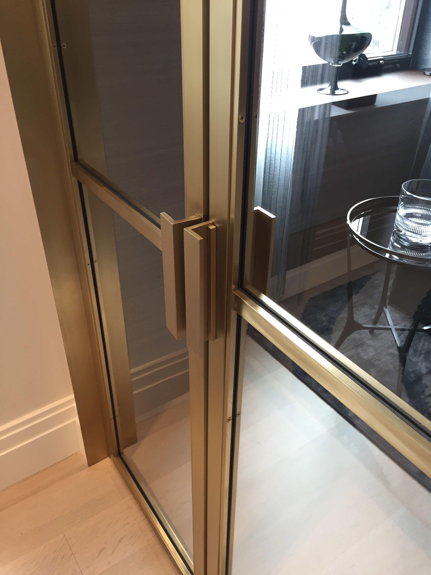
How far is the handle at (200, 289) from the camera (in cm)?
67.6
